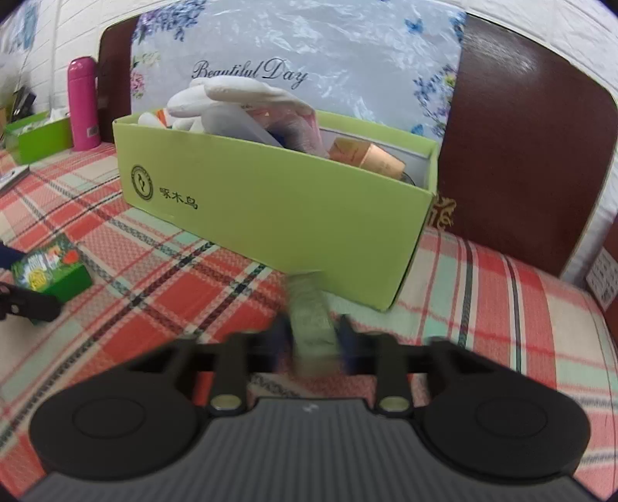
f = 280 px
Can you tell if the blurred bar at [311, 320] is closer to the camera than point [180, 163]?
Yep
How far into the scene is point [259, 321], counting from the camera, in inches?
Depth: 7 in.
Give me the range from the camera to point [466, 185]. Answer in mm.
Close to 268 mm.
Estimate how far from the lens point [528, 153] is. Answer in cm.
Roughly 22 cm.
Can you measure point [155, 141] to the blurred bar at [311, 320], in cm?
Close to 18 cm.
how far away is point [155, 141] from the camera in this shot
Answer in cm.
It's 19 cm away.
